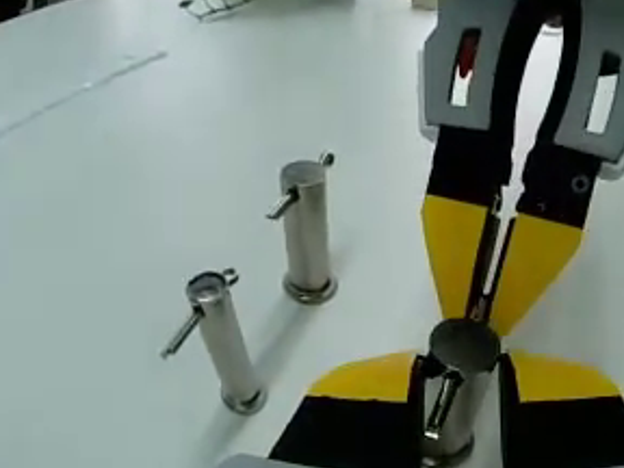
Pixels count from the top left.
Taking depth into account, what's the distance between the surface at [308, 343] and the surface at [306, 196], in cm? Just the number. 6.5
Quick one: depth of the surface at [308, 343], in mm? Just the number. 201
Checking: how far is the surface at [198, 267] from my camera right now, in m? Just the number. 0.240
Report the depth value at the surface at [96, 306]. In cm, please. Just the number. 21.5
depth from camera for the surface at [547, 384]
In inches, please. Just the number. 3.3
